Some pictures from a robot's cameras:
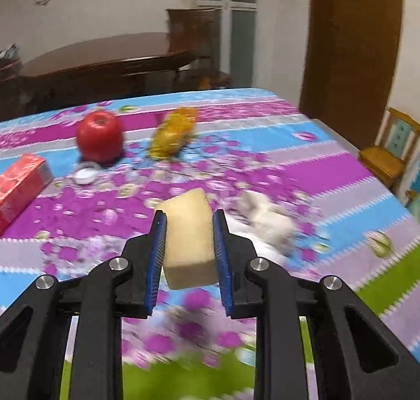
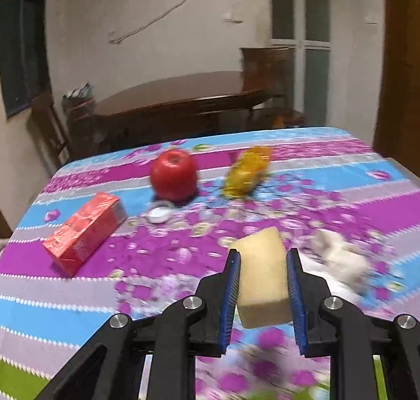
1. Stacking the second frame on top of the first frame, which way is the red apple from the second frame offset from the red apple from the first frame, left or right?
right
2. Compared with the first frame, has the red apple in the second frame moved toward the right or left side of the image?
right
